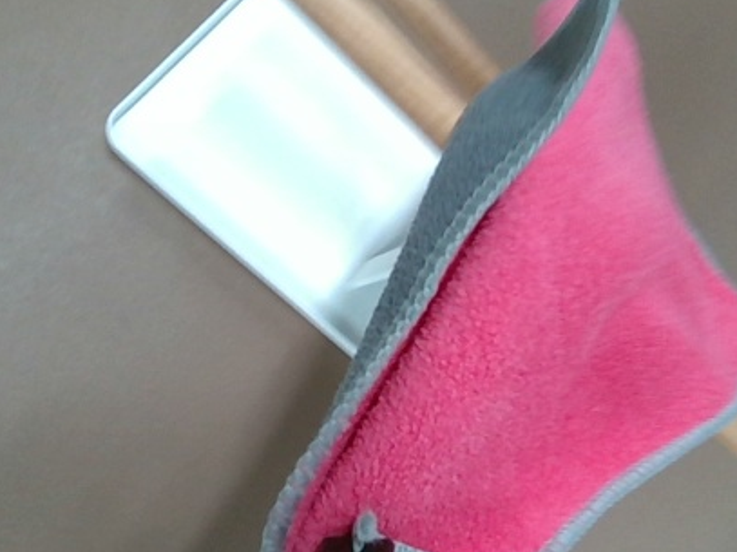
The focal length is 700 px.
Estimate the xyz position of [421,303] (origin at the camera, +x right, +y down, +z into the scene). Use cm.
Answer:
(1.2, 0.6, 15.6)

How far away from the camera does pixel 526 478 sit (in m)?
0.181

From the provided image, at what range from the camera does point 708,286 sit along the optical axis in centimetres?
22.7

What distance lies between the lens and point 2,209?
0.876ft

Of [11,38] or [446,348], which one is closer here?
[446,348]

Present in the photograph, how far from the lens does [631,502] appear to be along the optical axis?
0.364 m

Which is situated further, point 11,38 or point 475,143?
point 11,38

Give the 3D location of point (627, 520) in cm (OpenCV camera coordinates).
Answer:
(13.9, 13.1, 36.3)

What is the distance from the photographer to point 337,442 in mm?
155

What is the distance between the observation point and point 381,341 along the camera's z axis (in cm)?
15.7

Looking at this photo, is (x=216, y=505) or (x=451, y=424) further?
(x=216, y=505)

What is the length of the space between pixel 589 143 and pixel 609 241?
27 millimetres

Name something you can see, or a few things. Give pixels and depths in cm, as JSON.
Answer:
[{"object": "rack", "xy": [270, 163], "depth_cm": 30.7}, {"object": "towel", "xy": [558, 362], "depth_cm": 18.6}]

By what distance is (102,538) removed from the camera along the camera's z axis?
0.873 ft

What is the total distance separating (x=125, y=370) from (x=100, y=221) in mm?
59

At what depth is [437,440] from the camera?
6.62 inches

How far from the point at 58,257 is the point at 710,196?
35.5 centimetres

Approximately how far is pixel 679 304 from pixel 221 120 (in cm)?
19.5
